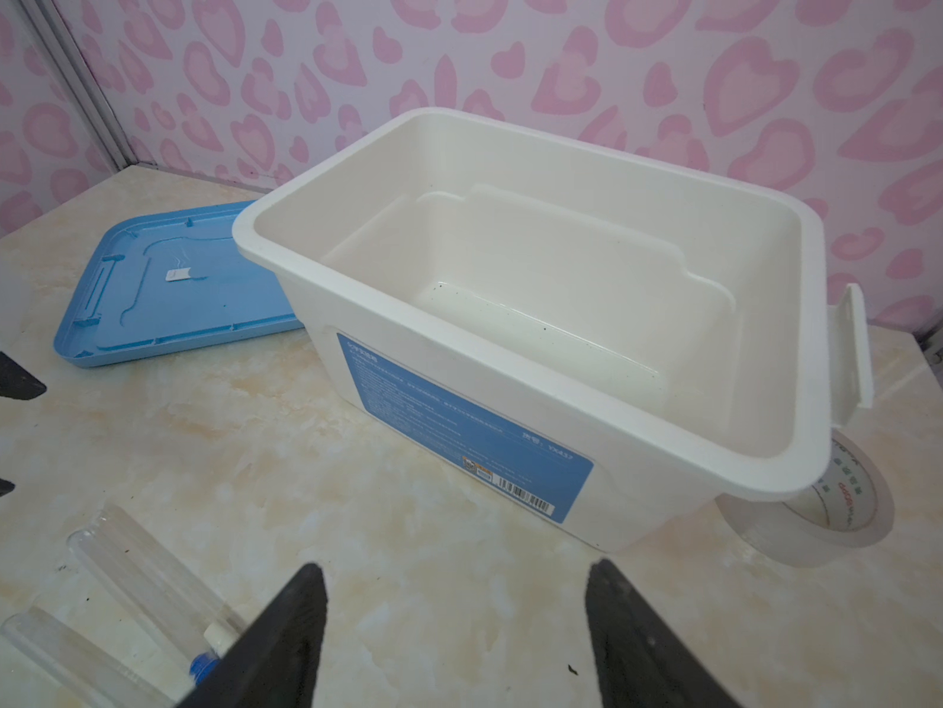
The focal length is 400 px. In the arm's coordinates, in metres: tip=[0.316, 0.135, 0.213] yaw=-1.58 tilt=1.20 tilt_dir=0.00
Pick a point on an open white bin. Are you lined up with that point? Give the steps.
Open white bin: at (534, 321)
Spot straight below the gripper: (453, 679)
Gap right in the image ≈ 0.090 m
Gap up in the image ≈ 0.291 m
Image right, in the arm's axes = (cos(yaw), sin(yaw)) = (cos(-1.58), sin(-1.58)) = (-0.009, -1.000)
Image up, in the arm's axes = (-sin(yaw), cos(yaw)) = (1.000, -0.009)
Move = gap right · image right + gap up · image up = 0.090 · (-0.009, -1.000) + 0.291 · (1.000, -0.009) = (0.290, -0.093) m
Goal = tip + move = (0.316, 0.135) + (0.290, -0.093) = (0.606, 0.042) m
Distance to move = √(0.290² + (-0.093)²) = 0.305 m
Lined up (within 0.02 m)? 0.305 ≥ 0.02, so no
